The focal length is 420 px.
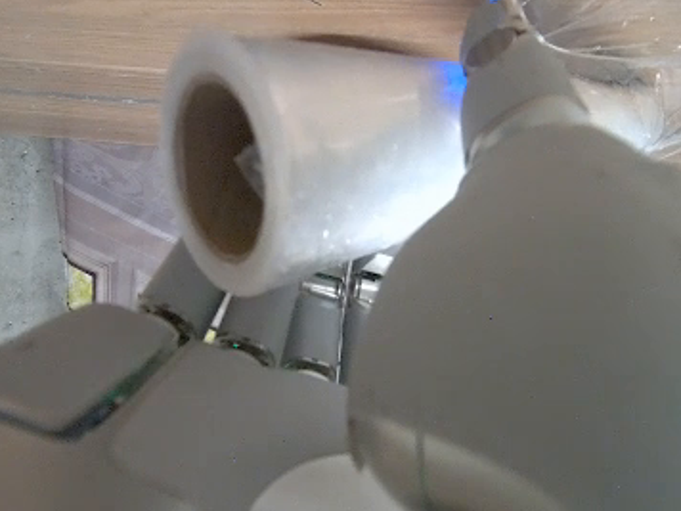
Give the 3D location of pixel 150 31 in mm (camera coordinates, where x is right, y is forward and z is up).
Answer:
(-120, 274, 130)

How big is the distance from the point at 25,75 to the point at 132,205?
34.0 centimetres

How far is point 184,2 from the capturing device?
234mm

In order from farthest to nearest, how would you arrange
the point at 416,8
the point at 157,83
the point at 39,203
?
the point at 39,203 → the point at 157,83 → the point at 416,8

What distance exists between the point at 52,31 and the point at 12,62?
0.105 meters

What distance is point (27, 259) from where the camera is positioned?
30.90 inches

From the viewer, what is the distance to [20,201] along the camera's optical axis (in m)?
0.763

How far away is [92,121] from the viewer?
555mm

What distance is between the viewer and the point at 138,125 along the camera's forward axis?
0.551 meters

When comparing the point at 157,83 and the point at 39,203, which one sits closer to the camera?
the point at 157,83

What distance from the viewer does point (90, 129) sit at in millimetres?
610

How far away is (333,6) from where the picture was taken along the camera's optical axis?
224 millimetres

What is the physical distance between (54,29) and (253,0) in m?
0.155

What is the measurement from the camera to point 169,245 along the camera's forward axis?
705mm

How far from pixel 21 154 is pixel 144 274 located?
1.010ft

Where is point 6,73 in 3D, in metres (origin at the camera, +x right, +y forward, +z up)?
(-0.297, 0.383, 0.149)

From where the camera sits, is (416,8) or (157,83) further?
(157,83)

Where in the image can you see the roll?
(291, 155)
